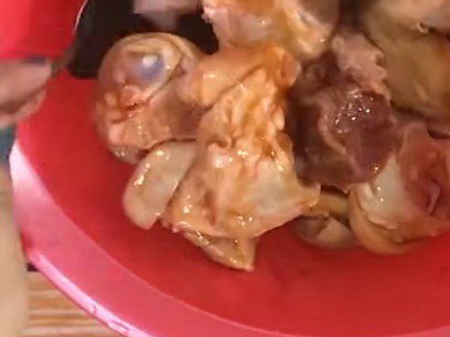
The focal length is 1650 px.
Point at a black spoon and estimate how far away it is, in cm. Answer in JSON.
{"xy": [117, 25], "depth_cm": 73.0}
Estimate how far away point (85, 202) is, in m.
0.697
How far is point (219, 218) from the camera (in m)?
0.681
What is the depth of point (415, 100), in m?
0.716
